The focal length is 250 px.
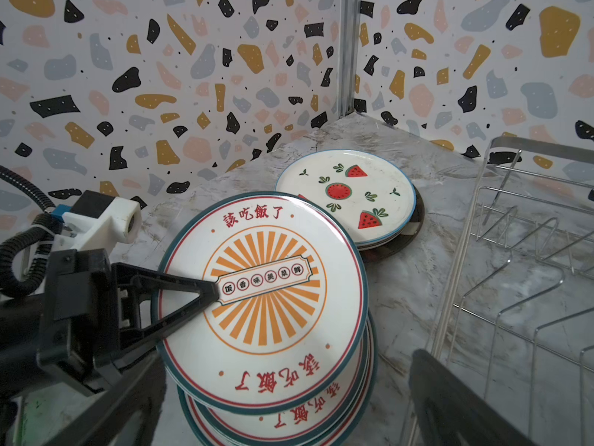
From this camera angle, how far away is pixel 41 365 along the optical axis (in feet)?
0.41

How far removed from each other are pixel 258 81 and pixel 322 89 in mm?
186

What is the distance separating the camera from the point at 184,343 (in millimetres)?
190

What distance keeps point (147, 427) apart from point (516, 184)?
21.48 inches

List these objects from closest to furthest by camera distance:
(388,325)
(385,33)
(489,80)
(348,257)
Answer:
(348,257) → (388,325) → (489,80) → (385,33)

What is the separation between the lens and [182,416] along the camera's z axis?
9.31 inches

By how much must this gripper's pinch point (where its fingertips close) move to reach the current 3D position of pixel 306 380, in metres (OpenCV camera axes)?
(0.011, 0.056, 0.086)

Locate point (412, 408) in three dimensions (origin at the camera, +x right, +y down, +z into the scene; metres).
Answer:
(0.103, 0.156, 0.229)

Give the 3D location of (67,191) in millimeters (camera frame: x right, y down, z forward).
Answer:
(-406, -53, 426)

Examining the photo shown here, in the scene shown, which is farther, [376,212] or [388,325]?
[376,212]

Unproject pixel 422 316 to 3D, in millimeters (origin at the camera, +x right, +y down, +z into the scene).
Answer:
(140, 98, 286)

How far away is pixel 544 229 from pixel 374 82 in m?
0.44

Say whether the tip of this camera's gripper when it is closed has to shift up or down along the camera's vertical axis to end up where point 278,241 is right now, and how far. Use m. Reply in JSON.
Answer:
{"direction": "up", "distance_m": 0.033}

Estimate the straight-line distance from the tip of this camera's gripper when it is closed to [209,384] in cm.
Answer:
11.6

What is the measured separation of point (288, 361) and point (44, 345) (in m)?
0.15

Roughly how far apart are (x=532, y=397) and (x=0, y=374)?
393 millimetres

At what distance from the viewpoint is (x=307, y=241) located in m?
0.25

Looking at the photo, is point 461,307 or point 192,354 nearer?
point 192,354

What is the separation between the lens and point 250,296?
0.22 meters

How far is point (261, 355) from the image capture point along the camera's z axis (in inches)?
7.60

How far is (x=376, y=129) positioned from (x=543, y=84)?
27.1 cm

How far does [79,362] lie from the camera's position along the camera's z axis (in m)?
0.14

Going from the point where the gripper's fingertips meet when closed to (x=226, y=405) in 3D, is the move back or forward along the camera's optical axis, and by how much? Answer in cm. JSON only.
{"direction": "forward", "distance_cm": 7.5}

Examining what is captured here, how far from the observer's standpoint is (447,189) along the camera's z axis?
0.43 m

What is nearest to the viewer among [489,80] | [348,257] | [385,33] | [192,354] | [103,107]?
[192,354]

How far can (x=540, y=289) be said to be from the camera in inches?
11.68

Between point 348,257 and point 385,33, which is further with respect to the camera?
point 385,33
